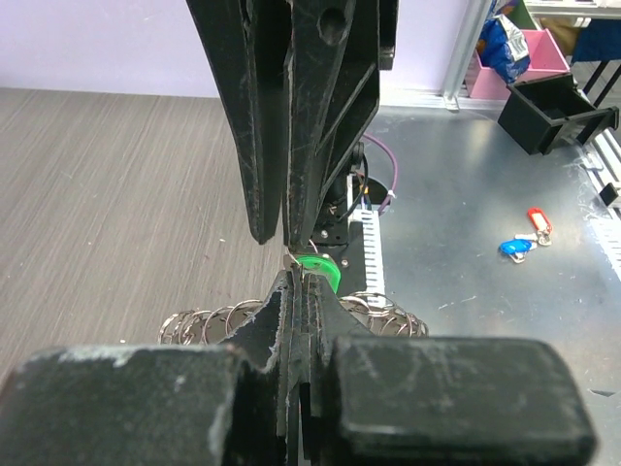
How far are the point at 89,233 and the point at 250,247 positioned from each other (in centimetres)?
24.3

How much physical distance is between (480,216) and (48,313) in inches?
24.57

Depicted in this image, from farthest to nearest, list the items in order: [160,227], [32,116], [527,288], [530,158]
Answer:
[32,116] → [530,158] → [160,227] → [527,288]

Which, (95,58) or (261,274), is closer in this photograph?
(261,274)

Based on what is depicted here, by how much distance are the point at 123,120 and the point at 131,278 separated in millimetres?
364

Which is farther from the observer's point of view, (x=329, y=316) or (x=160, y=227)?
(x=160, y=227)

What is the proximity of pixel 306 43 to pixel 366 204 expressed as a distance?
1.635ft

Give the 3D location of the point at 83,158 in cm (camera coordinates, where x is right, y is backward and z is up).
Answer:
(-39.6, -65.8, 13.3)

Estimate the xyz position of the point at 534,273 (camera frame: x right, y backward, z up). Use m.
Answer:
(0.311, -0.527, -0.053)

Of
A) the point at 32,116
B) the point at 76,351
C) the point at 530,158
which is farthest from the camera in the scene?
the point at 32,116

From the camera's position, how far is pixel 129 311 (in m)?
0.488

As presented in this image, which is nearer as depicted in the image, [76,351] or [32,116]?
[76,351]

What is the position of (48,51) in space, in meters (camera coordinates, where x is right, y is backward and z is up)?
(-0.520, -0.744, 0.362)

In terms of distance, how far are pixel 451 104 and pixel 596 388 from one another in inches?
21.56

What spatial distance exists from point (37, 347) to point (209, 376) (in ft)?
1.793

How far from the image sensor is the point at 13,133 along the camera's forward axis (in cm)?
69.8

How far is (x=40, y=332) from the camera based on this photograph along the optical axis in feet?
1.539

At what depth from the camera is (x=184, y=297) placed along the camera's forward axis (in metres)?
0.501

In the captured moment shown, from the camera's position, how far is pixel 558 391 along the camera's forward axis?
3.5cm

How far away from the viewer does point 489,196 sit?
2.009ft

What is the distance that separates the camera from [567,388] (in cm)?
3.5

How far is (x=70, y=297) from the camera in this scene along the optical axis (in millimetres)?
498

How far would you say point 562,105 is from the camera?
716 mm
